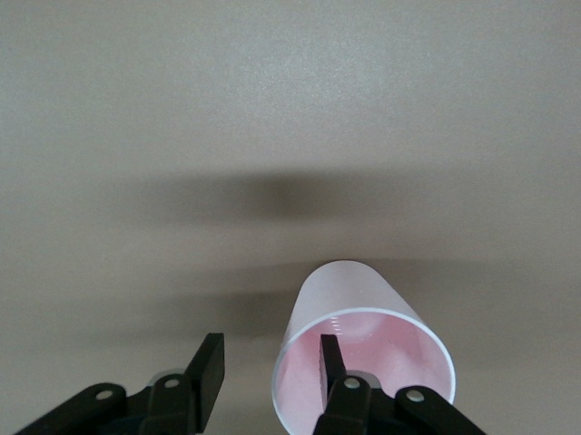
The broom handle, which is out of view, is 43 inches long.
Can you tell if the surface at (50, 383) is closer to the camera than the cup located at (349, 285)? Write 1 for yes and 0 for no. 0
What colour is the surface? The surface is a light grey-beige.
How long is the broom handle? The broom handle is 43 inches long.
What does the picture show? A robot gripper's black fingers are at a pale cup with a pink inside, lying on its side on a plain, light grey-beige surface.
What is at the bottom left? It is a black gripper finger.
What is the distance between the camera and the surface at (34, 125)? I'd estimate 20.4cm.
